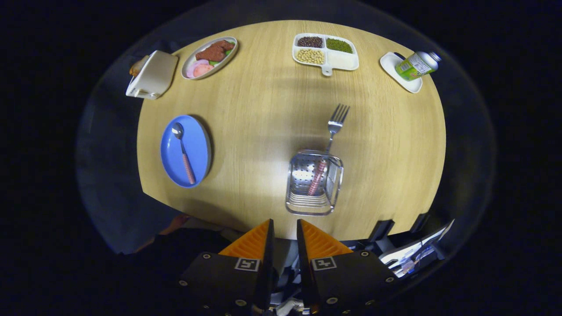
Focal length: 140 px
Input: Tell me if the counter near <263, 109> is nearer to the camera than 10 centimeters. Reply YES or NO.
Output: NO
Input: Would you say the spot at pixel <345, 225> lies more than 54 centimeters from where the camera is? Reply YES or NO.
Output: NO
Input: Along the viewing direction, how far away is the blue plate near <197, 147>?
Output: 31.1 centimeters
Input: How far is the blue plate near <197, 147> to the counter near <263, 109>?
Output: 19.4 centimeters
Input: Work out how far the spot at pixel <281, 59> is from the camera's viewpoint.
Output: 25.2 centimeters
Input: how far between the spot at pixel <217, 148> and the spot at pixel <345, 225>
Output: 36.7 centimeters
Input: Does the gap between the lens and the spot at pixel <217, 148> exceed 20 centimeters? Reply YES or NO.
Output: YES
